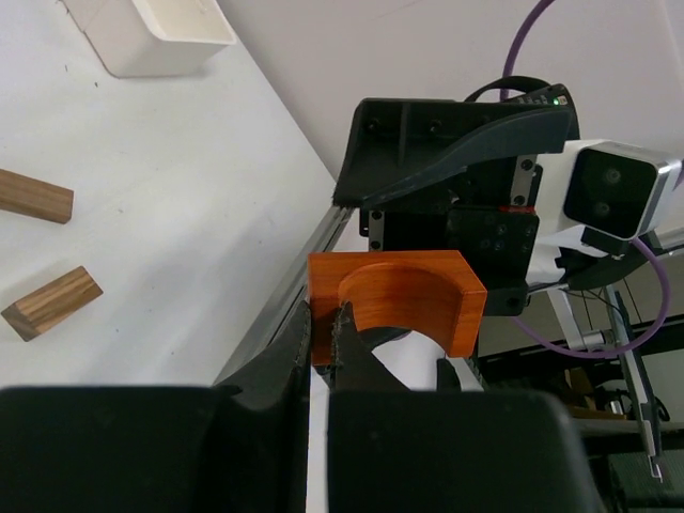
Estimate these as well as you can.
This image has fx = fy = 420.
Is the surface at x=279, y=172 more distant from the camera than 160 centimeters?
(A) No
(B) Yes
(A)
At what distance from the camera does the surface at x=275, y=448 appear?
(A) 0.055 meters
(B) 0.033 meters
(A)
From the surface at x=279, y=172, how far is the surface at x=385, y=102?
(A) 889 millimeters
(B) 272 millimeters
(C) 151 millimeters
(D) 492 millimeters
(D)
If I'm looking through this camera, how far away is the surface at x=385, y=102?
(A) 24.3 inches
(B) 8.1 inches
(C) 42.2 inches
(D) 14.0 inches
(B)
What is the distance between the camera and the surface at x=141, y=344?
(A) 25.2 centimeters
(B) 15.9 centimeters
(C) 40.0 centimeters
(C)
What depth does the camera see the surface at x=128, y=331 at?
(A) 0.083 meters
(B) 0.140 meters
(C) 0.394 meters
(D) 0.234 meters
(C)
